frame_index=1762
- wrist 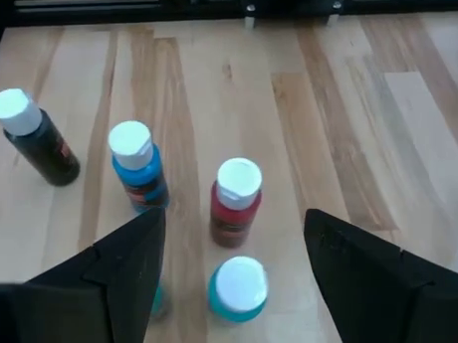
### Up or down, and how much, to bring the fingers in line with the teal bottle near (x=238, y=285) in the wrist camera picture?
5.9 cm down

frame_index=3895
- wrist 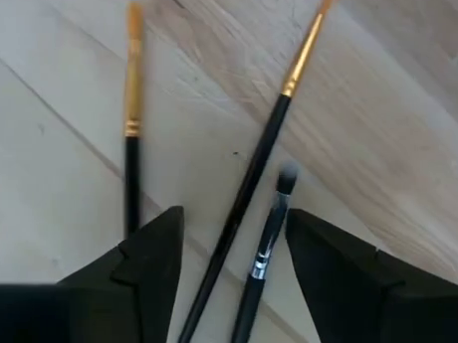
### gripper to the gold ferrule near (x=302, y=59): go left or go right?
right

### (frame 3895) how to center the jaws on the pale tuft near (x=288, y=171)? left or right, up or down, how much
1.6 cm right, 1.7 cm up

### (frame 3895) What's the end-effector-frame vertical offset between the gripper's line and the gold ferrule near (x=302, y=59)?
5.1 cm up

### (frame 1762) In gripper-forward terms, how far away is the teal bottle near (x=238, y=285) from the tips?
about 3.7 cm

